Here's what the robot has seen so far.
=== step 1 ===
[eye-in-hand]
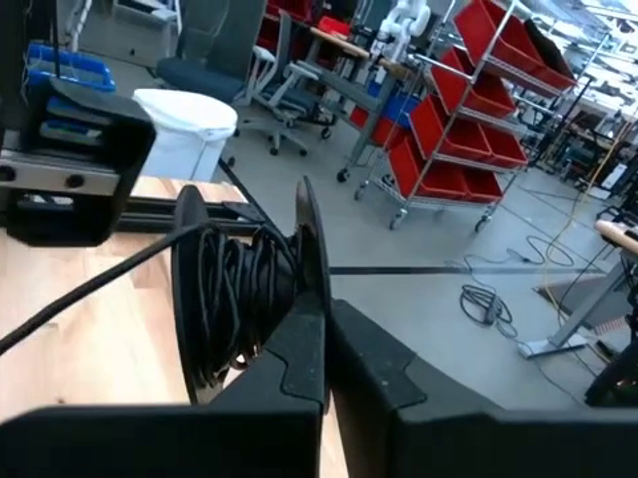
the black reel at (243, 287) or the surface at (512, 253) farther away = the surface at (512, 253)
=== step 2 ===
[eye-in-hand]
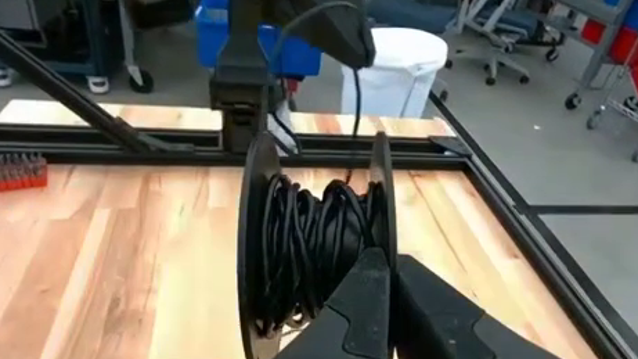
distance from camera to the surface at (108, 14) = 2.40 m
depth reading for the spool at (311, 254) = 0.12 m
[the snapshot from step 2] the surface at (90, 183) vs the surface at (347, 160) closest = the surface at (90, 183)
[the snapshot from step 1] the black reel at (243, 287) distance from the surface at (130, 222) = 0.53 m
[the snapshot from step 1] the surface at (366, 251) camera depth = 2.65 m
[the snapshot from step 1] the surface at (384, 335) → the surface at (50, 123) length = 0.12 m
